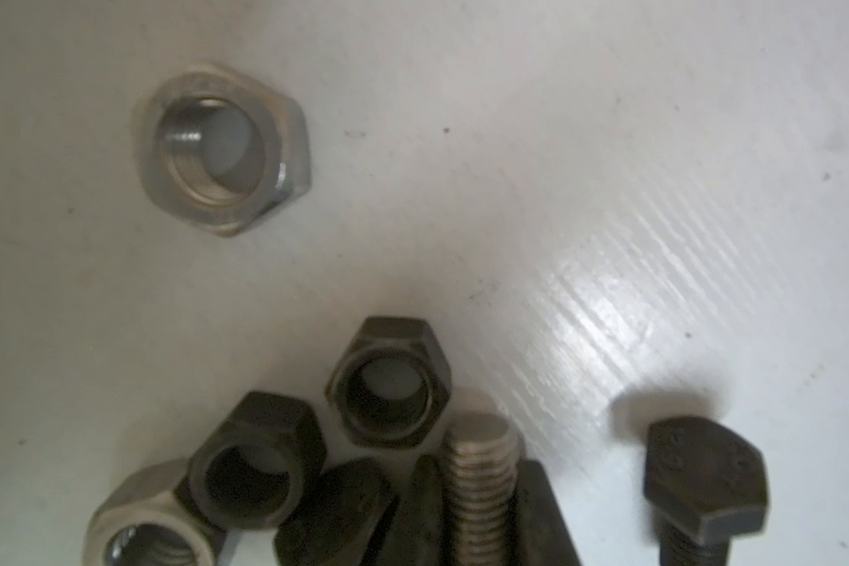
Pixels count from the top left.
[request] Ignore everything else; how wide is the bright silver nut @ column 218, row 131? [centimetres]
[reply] 2.7
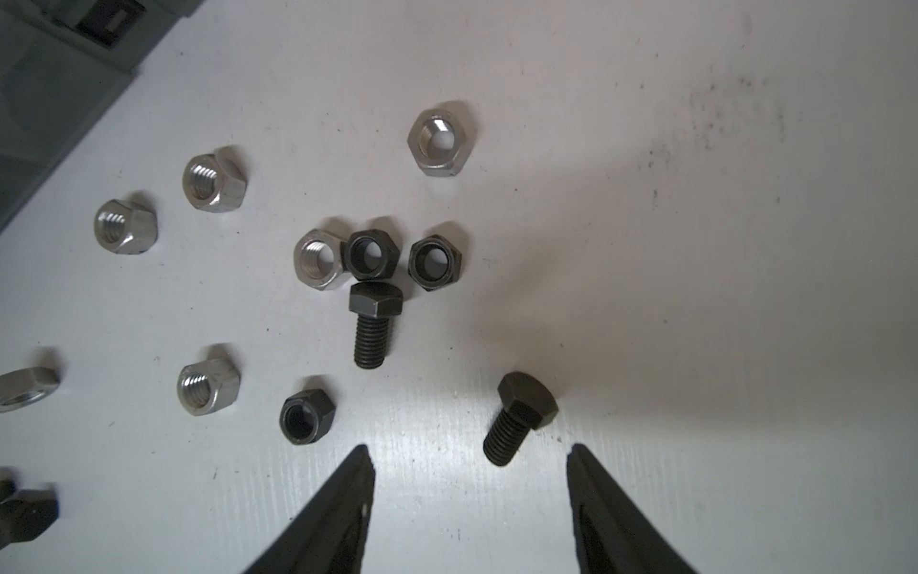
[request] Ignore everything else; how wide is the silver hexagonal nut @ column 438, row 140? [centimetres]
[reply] 2.5
